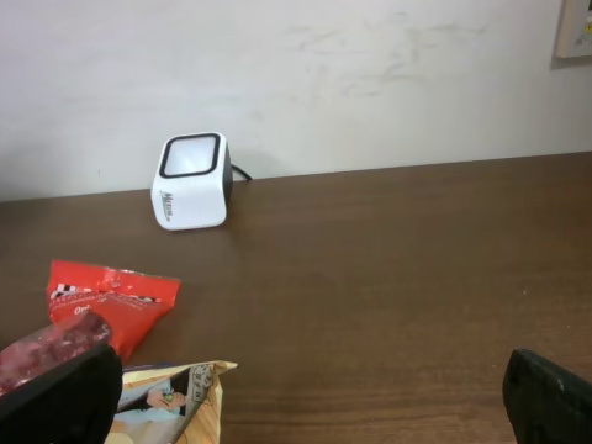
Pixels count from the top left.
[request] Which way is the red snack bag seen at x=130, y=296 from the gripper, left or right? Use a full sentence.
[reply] In the photo, the red snack bag seen at x=130, y=296 is found to the left of the gripper.
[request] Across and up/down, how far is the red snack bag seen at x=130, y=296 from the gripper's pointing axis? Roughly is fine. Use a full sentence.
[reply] In the gripper's own frame, pointing the fingers straight at the red snack bag seen at x=130, y=296 calls for a shift of 16 centimeters to the left and 14 centimeters down.
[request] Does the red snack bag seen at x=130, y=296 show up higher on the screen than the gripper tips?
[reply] Yes.
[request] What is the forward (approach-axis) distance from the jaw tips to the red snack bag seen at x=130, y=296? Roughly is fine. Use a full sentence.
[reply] The forward distance from the fingertips along the gripper's axis to the red snack bag seen at x=130, y=296 is 22 centimeters.
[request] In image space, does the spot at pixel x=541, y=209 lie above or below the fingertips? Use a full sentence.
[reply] In the shot, the spot at pixel x=541, y=209 is above the fingertips.
